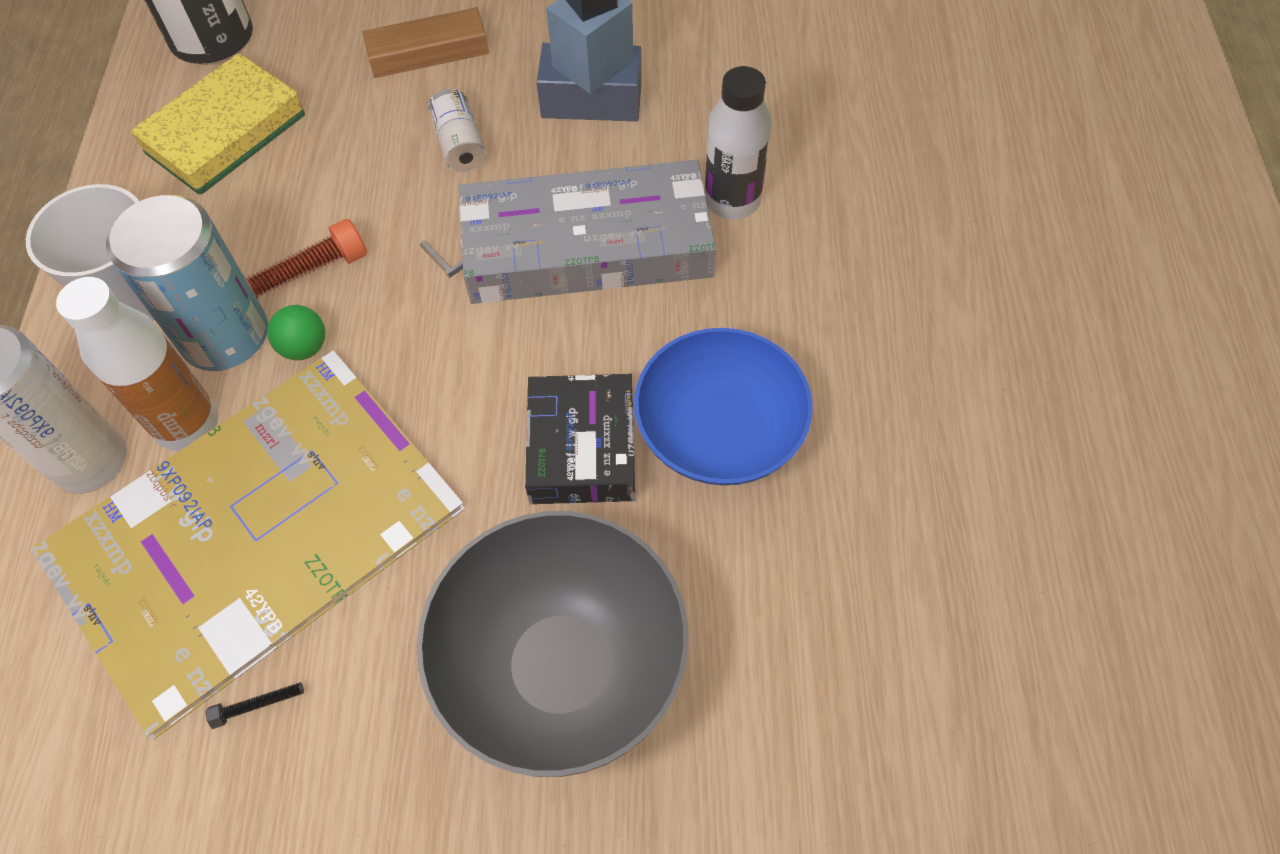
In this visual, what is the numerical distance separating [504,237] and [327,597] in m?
0.286

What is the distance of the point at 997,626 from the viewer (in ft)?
2.176

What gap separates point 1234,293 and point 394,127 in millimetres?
670

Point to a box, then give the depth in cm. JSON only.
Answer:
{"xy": [585, 231], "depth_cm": 77.2}

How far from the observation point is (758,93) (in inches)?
28.32

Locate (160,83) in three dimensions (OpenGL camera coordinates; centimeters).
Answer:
(-41.1, 29.4, -89.7)

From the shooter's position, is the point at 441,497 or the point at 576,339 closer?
the point at 441,497

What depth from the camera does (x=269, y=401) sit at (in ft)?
2.414

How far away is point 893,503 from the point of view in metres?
0.704

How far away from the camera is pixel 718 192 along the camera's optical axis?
2.620 ft

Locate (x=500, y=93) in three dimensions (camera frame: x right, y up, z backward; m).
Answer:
(-0.118, 0.282, -0.887)

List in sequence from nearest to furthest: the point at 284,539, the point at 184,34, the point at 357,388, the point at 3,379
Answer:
the point at 3,379
the point at 284,539
the point at 357,388
the point at 184,34

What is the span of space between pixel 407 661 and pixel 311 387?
0.697 ft

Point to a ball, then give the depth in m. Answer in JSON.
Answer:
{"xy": [296, 332], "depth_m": 0.732}

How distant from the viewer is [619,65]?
0.833 meters

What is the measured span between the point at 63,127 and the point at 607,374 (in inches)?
67.22

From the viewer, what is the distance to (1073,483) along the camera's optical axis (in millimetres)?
709

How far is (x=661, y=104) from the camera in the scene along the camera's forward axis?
2.882 ft

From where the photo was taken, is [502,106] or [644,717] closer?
[644,717]
